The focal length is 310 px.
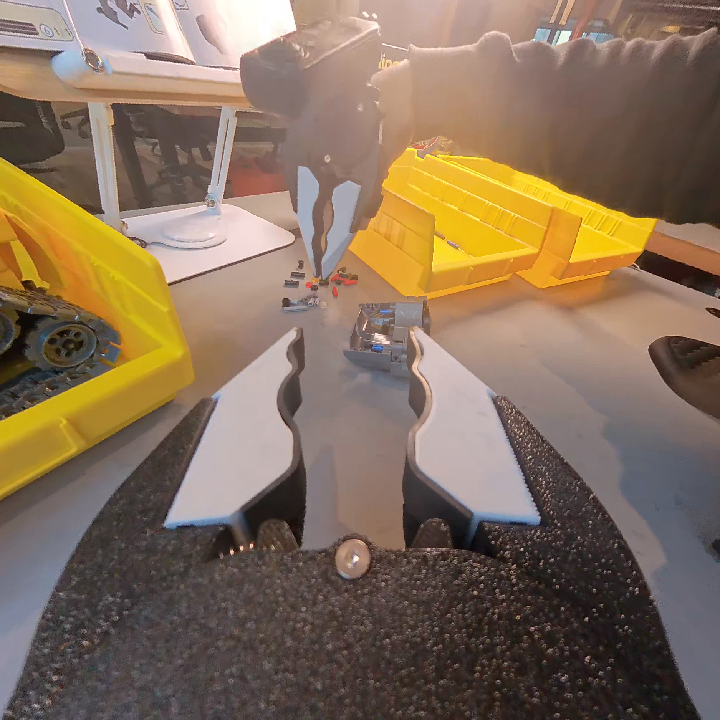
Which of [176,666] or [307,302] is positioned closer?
[176,666]

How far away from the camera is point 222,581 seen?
0.161 ft

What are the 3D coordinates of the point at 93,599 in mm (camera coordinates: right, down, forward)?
(-43, 39, 50)

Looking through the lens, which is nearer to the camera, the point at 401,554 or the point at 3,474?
the point at 401,554

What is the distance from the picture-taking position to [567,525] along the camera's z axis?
61mm

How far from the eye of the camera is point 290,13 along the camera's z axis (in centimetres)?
36.9

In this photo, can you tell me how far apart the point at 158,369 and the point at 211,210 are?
0.354 metres

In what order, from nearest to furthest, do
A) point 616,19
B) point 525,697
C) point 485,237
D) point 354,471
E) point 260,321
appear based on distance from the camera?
point 525,697, point 354,471, point 260,321, point 485,237, point 616,19

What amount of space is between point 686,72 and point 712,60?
1.3 cm

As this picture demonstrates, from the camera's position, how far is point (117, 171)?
2326mm

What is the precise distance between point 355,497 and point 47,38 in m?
0.346

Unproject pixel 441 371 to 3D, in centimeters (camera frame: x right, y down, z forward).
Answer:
(2.8, 0.4, 10.5)

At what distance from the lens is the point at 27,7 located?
7.51 inches

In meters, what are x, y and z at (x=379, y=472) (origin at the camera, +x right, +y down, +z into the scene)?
(0.014, 0.074, 0.204)

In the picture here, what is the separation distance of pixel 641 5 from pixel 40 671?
22.130 ft

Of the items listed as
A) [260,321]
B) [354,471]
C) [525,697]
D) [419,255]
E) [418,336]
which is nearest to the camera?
[525,697]

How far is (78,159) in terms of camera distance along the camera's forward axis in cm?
246.0

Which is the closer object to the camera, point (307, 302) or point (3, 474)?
point (3, 474)

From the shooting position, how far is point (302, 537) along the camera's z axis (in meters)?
0.169

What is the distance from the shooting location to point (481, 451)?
76 millimetres

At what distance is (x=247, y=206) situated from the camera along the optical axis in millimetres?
506

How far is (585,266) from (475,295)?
0.164 metres

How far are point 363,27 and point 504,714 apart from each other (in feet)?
1.027
